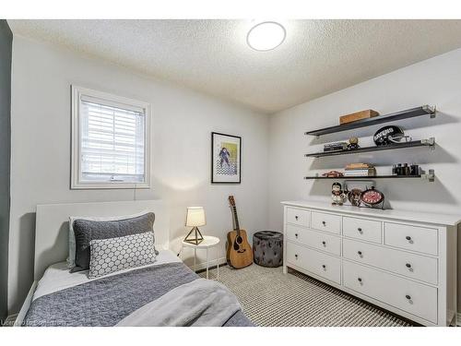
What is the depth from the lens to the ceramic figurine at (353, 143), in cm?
245.3
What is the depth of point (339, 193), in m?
2.615
